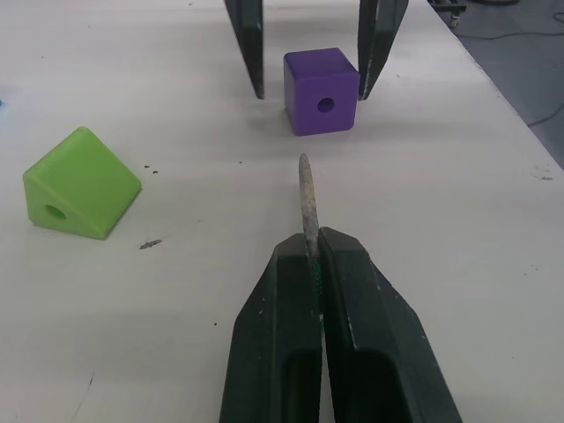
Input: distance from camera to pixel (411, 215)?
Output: 5.0 in
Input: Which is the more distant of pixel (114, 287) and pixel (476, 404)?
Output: Pixel (114, 287)
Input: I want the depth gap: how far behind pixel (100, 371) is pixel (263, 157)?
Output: 2.3 in
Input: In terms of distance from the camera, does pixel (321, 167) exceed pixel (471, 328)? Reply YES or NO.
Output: YES
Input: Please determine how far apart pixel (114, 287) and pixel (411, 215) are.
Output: 4.2 in
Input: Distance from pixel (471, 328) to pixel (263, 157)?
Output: 4.0 in
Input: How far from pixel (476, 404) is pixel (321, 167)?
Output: 3.8 in
